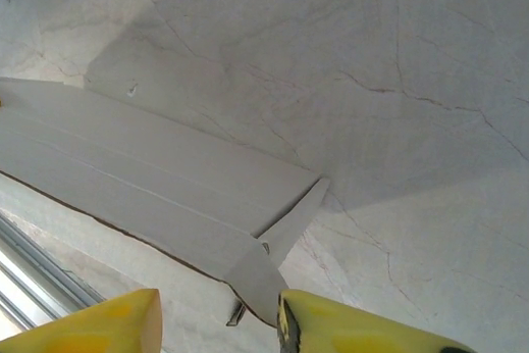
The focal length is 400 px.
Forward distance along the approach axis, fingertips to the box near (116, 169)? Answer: 6.4 cm
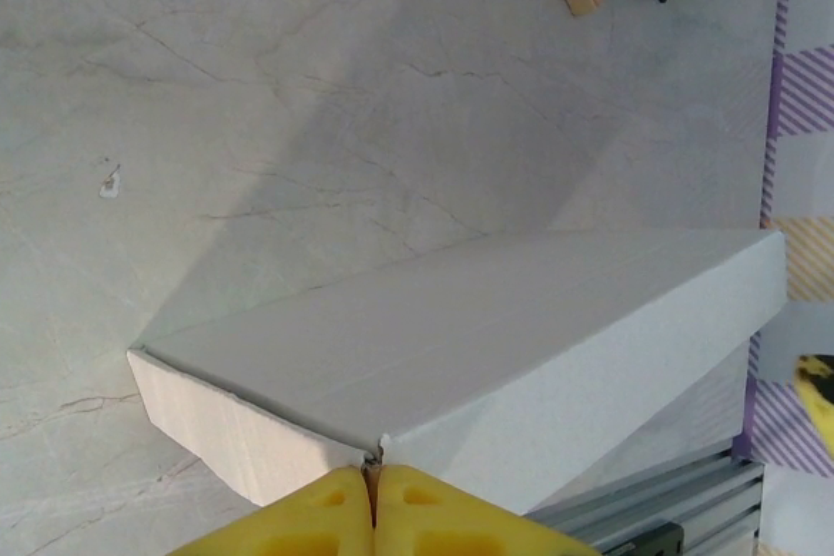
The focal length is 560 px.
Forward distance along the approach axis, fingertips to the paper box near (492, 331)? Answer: 5.7 cm
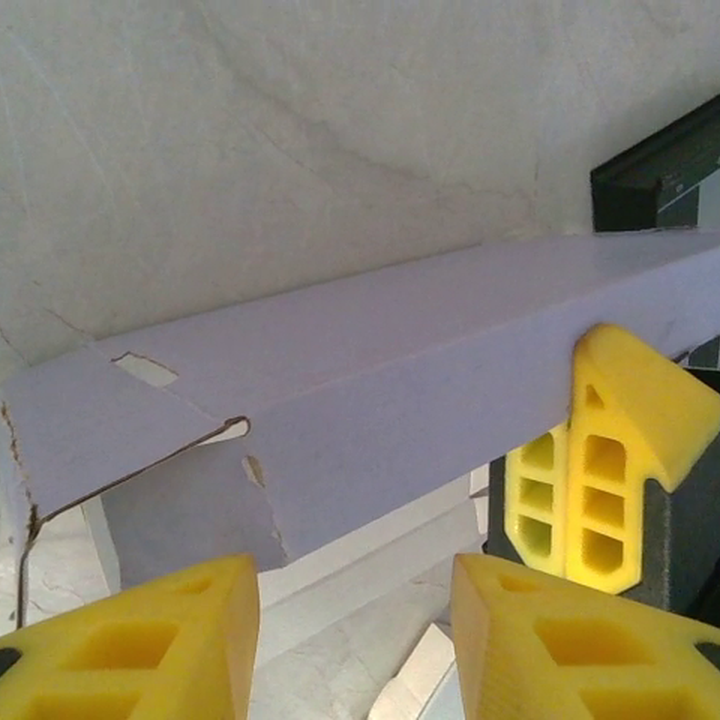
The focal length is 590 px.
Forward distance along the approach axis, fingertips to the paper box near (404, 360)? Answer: 3.4 cm
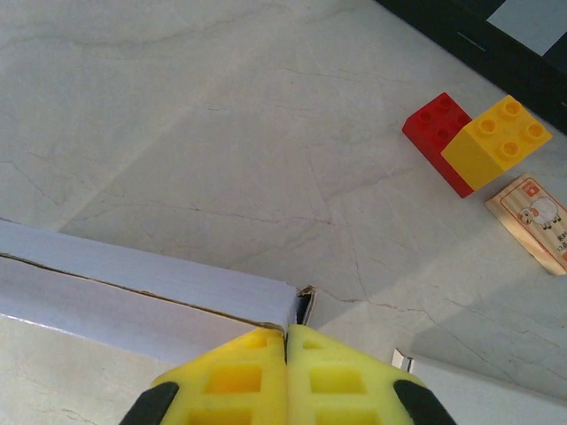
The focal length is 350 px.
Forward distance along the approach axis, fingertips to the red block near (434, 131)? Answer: 15.7 cm
